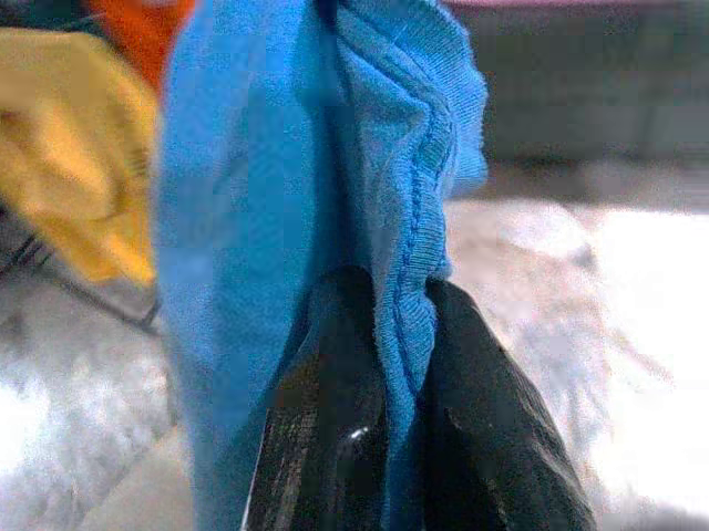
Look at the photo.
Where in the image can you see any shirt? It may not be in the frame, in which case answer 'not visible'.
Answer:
(287, 167)
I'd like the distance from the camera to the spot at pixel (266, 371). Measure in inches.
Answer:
Around 3.7 in.
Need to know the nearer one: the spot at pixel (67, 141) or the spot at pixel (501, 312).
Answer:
The nearer one is the spot at pixel (67, 141).
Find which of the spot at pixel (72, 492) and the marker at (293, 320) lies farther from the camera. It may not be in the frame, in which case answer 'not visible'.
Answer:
not visible
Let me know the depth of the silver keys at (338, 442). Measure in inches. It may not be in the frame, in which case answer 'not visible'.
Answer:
not visible
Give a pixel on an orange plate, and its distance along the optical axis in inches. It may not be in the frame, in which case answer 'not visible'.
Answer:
not visible
